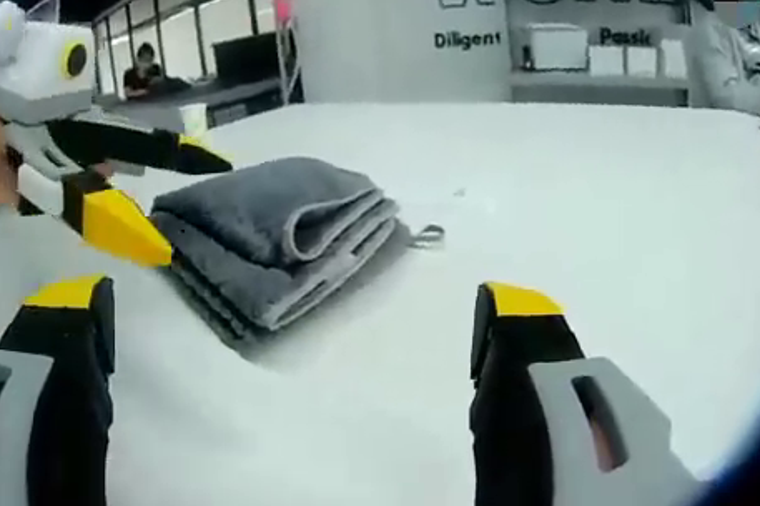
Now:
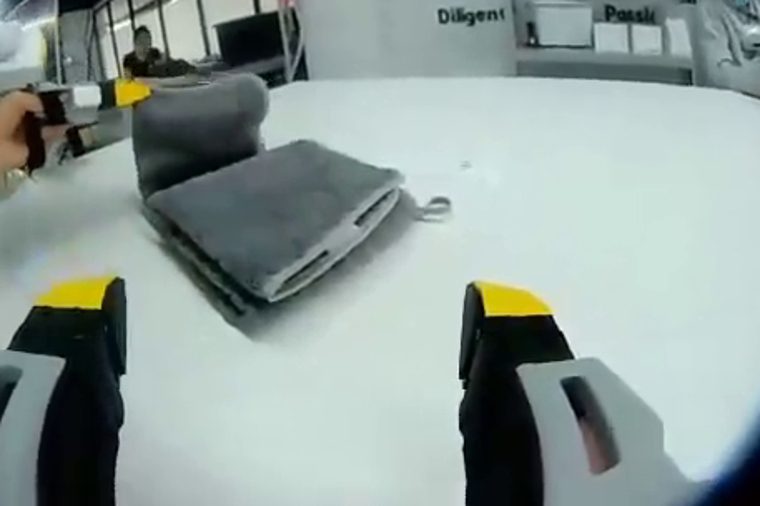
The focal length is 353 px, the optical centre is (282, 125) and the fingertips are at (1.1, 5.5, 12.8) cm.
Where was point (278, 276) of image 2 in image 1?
[279, 305]
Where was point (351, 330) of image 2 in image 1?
[349, 355]
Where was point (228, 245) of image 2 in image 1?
[228, 268]
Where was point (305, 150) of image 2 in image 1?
[303, 165]
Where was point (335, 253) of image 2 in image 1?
[332, 282]
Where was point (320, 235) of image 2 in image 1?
[318, 264]
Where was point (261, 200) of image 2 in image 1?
[261, 221]
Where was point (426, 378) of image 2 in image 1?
[423, 400]
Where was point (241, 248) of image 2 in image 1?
[241, 273]
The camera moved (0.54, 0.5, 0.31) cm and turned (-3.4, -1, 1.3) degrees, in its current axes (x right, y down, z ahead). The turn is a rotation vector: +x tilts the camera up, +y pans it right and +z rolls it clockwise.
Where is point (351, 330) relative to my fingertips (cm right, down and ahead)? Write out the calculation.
In image 1: (349, 355)
Lens distortion: too large to triangulate
Estimated depth ≈ 18.0 cm
Right of the camera ≈ 4.1 cm
Down from the camera ≈ 12.1 cm
Offset = (right, down, depth) - fingertips = (4.1, 12.1, 18.0) - (1.1, 5.5, 12.8) = (3.0, 6.6, 5.2) cm
Between the fingers? no
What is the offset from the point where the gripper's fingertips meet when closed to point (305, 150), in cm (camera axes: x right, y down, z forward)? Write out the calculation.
In image 1: (303, 165)
Lens distortion: small
Corrected for the turn = (303, 165) rotated by (3.4, 1, -1.3) degrees = (310, 143)
Disparity in y = 143 - 150 = -7 px, too small to triangulate
Estimated depth ≈ 34.0 cm
Right of the camera = (x - centre x) · depth / focal length = (305 - 282) · 34.0 / 353 = 2.2 cm
Down from the camera = (y - centre y) · depth / focal length = (150 - 125) · 34.0 / 353 = 2.4 cm
Offset = (right, down, depth) - fingertips = (2.2, 2.4, 34.0) - (1.1, 5.5, 12.8) = (1.1, -3.1, 21.2) cm
Between the fingers? no
